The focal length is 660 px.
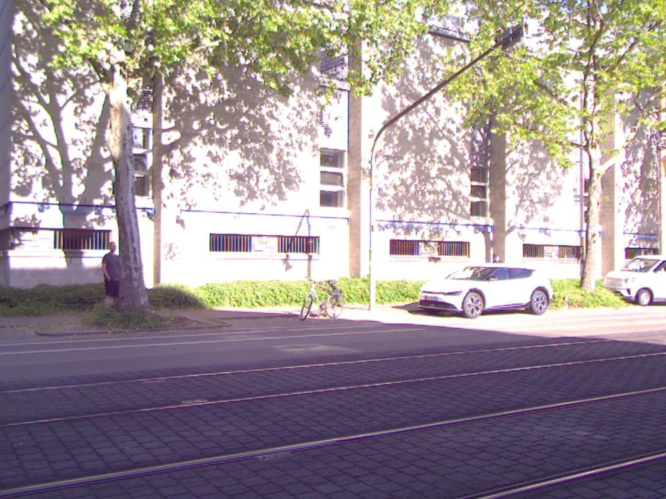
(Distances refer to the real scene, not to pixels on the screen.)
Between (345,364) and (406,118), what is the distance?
62.6ft

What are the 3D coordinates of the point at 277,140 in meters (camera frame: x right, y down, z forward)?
(-1.95, -3.66, 22.82)

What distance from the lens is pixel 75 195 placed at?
18.9 meters

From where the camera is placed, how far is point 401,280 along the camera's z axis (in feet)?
78.1

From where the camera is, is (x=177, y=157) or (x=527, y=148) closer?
(x=177, y=157)

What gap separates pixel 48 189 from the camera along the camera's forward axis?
727 inches

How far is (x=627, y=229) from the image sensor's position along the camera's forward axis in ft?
113

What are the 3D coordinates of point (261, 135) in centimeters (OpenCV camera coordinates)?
(-250, -377, 2244)

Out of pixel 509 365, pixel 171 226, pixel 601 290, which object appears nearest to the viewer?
pixel 509 365

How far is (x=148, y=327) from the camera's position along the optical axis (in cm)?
1412

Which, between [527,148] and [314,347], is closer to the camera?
[314,347]

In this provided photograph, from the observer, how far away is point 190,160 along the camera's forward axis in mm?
20937

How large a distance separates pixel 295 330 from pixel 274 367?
561cm

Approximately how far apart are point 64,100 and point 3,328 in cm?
778

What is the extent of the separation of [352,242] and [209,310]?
8.24 metres

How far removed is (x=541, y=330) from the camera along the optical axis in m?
13.4

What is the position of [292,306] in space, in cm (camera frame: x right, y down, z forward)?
(-121, 158, 1911)

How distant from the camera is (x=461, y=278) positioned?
19.5 m

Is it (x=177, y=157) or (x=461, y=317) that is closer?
(x=461, y=317)

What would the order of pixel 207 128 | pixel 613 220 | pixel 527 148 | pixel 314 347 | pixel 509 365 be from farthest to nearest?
pixel 613 220 > pixel 527 148 > pixel 207 128 > pixel 314 347 > pixel 509 365

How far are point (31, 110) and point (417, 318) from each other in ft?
39.7

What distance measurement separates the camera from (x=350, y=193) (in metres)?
24.2

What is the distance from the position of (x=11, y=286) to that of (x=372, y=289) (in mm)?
11619
